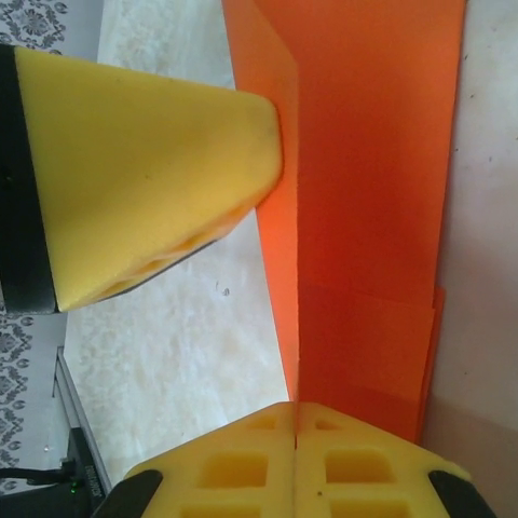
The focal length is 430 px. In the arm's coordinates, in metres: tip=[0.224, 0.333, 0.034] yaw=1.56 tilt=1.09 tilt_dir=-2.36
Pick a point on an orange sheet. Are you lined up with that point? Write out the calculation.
Orange sheet: pixel (356, 75)
Where the gripper would land if lowered vertically: (355, 417)
Offset right in the image ≈ 0.013 m
Offset up in the image ≈ 0.083 m
Image right, in the arm's axes = (cos(yaw), sin(yaw)) = (cos(1.56), sin(1.56)) = (0.011, 1.000)
Image up, in the arm's axes = (-sin(yaw), cos(yaw)) = (-1.000, 0.011)
Move = offset right × image right + offset up × image up = 0.013 × (0.011, 1.000) + 0.083 × (-1.000, 0.011) = (-0.083, 0.014) m
Target = tip + move = (0.224, 0.333) + (-0.083, 0.014) = (0.141, 0.347) m
Length of the move = √((-0.083)² + 0.014²) = 0.084 m
Lined up (within 0.02 m)? 0.084 ≥ 0.02, so no
